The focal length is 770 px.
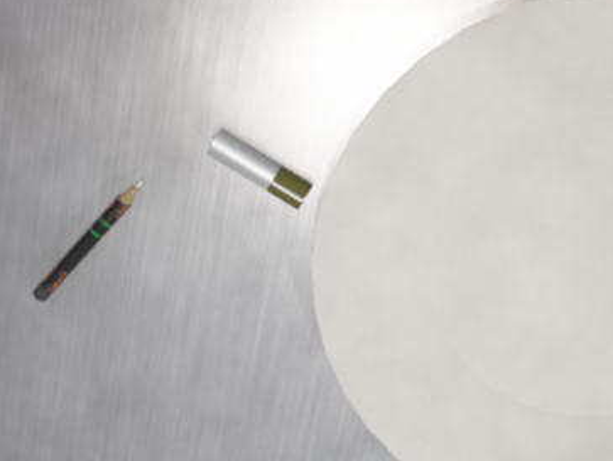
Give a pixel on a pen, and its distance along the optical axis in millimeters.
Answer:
(85, 244), 381 millimeters

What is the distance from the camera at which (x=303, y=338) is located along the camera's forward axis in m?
0.386

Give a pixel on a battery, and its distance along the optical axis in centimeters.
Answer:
(259, 168), 35.1 centimeters

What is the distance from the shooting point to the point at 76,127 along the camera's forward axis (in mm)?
373

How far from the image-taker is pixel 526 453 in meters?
0.374

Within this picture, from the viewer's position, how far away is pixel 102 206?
383 mm

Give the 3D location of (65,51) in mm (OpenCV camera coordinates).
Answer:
(-115, -85, 364)

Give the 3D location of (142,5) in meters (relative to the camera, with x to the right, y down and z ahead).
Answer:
(-0.076, -0.104, 0.352)

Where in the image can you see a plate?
[596, 260]

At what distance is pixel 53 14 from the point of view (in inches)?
14.16

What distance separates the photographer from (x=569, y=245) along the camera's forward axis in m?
0.350

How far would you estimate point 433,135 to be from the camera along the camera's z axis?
13.31 inches

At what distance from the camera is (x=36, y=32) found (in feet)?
1.192
